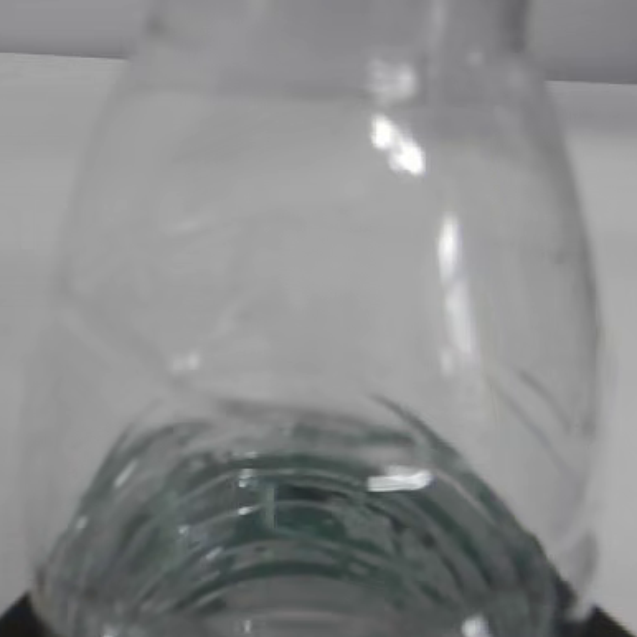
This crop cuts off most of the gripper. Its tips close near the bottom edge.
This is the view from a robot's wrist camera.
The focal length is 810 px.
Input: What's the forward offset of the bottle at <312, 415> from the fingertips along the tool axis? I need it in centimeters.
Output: 15.5 centimeters.
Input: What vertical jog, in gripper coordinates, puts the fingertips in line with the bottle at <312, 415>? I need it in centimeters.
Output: Down by 3.9 centimeters.
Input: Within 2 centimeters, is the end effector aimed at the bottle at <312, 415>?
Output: No.
